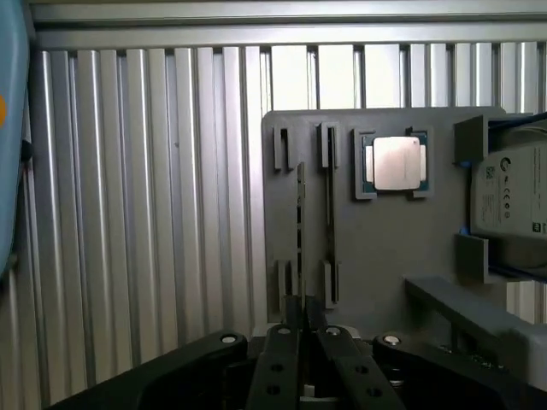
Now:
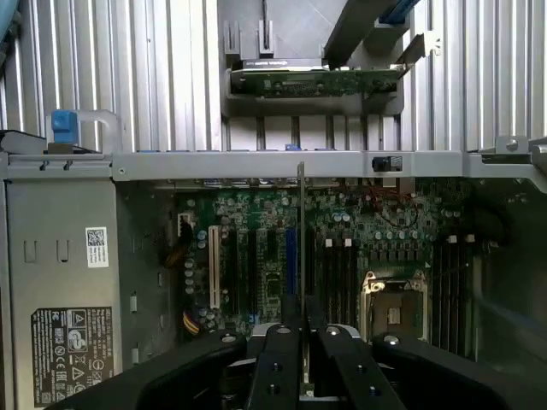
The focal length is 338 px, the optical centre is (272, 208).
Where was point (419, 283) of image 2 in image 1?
out of view
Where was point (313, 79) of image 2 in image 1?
hidden
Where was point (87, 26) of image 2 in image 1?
[99, 254]
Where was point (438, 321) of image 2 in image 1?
out of view
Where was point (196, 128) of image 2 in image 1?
hidden
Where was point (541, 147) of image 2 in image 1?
out of view
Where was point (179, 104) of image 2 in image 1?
hidden
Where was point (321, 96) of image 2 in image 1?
hidden
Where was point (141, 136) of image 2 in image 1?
hidden
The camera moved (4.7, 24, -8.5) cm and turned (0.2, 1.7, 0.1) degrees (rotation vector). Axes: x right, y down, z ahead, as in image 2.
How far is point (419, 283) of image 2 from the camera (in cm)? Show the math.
In image 1: out of view, so can't triangulate
Estimated depth ~ 37.2 cm
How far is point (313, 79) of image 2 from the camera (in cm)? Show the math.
In image 1: hidden, so can't triangulate
Estimated depth ~ 31.6 cm
